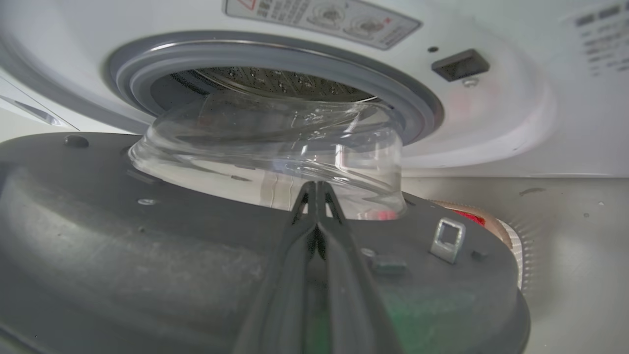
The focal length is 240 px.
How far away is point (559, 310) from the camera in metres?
0.41

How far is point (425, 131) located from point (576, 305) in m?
0.47

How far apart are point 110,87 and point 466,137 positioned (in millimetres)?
344

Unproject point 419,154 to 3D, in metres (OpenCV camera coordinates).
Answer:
(0.152, -0.027, 0.345)

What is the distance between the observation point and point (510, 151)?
248 mm

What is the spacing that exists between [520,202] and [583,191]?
0.10 meters

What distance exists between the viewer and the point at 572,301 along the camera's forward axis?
1.305 ft

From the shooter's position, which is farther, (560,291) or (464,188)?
(464,188)

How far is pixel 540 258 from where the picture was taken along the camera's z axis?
1.451 feet

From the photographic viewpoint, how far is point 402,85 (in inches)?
6.37

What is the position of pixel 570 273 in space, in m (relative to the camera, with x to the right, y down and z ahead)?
(0.458, 0.177, 0.405)

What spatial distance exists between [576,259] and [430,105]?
477 millimetres

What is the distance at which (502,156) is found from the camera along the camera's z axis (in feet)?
0.89

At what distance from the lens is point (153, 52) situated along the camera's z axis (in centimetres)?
14.7

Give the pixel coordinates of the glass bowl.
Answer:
(275, 142)

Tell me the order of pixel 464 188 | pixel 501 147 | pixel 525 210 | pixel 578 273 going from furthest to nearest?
pixel 464 188
pixel 525 210
pixel 578 273
pixel 501 147

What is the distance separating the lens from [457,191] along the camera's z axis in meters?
0.57
